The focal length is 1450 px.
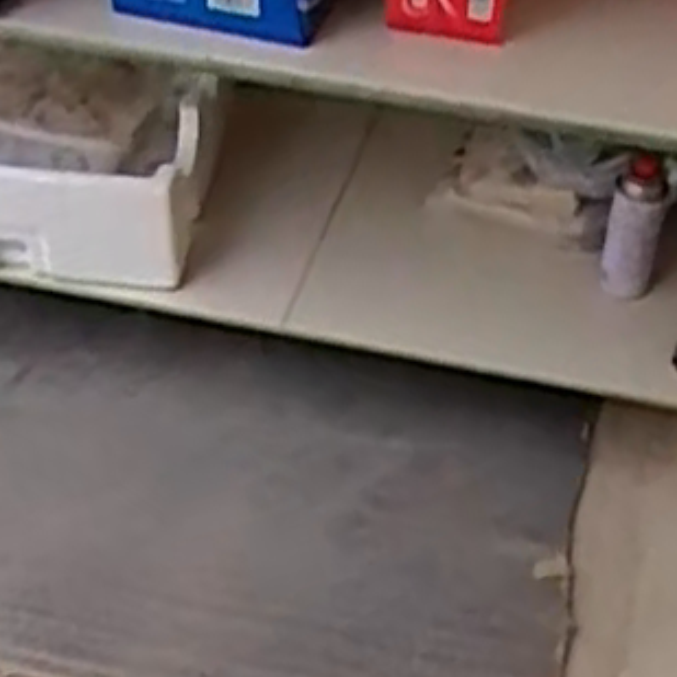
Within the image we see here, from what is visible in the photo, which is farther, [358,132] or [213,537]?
[358,132]

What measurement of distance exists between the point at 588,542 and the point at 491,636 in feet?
0.607

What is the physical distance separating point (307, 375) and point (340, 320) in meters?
0.084

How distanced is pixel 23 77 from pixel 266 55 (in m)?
0.416

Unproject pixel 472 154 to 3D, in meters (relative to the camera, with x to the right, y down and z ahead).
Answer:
(0.184, -0.253, 1.995)

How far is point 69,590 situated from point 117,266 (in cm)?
46.6

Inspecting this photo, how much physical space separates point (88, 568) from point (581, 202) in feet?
2.650

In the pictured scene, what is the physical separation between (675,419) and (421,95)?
0.542 metres

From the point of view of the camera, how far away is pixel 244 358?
1.896 m

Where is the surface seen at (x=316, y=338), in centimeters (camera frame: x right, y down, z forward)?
(-2.8, 0.0, 188.9)

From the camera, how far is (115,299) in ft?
6.209

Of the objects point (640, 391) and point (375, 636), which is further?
point (640, 391)

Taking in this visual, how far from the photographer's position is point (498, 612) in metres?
1.685

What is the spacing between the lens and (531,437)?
187.5 cm

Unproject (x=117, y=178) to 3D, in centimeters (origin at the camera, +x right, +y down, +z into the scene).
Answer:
(-27.2, -19.7, 180.8)

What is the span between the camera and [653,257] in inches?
76.11

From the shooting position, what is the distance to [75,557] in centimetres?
163.2

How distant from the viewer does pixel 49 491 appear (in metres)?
1.651

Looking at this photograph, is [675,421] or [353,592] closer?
[353,592]

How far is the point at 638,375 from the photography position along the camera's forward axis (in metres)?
1.883

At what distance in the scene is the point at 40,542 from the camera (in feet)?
5.361
